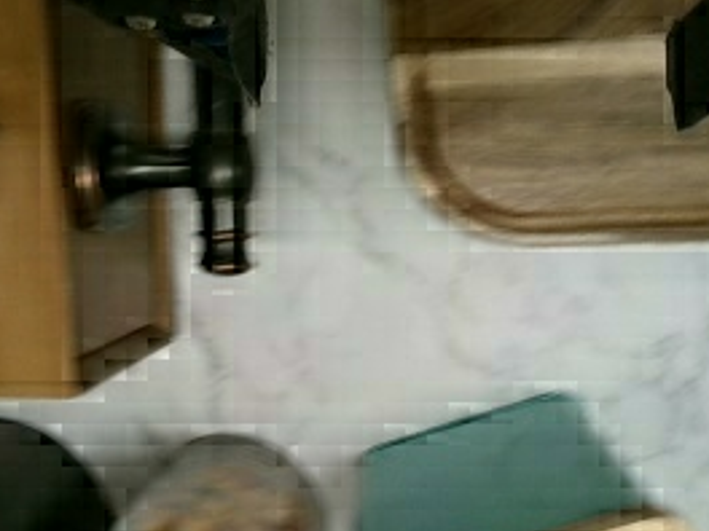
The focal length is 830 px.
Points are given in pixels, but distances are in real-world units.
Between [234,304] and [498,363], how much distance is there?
13.0 centimetres

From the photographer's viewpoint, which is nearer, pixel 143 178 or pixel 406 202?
pixel 143 178

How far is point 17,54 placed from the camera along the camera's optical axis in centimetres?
27.2

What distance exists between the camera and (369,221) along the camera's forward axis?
15.55 inches

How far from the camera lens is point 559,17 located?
36.4 cm

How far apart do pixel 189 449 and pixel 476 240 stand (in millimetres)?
173

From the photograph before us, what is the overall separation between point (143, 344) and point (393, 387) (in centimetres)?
12.2

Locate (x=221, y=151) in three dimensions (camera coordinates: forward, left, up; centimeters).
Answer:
(31.1, 5.0, 4.3)

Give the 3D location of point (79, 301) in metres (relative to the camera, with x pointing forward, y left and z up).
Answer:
(0.292, 0.099, -0.013)

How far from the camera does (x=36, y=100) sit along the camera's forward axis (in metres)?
0.273

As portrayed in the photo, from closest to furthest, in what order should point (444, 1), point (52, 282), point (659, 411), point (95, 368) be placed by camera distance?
point (52, 282) < point (95, 368) < point (444, 1) < point (659, 411)

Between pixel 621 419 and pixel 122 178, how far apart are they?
0.826 feet

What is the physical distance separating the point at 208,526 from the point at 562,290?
19.0 centimetres

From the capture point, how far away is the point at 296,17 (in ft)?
1.272

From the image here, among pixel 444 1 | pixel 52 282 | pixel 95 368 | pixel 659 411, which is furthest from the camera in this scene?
pixel 659 411

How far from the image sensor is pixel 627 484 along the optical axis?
287 millimetres

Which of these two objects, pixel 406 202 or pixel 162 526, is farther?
pixel 406 202

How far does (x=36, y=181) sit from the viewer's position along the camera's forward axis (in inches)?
10.84

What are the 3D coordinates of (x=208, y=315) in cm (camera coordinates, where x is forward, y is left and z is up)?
(40.7, 7.3, -2.5)

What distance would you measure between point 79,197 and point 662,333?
0.864ft

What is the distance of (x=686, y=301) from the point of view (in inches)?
15.21

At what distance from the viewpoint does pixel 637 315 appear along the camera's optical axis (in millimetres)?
389

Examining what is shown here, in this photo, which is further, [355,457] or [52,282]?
[355,457]
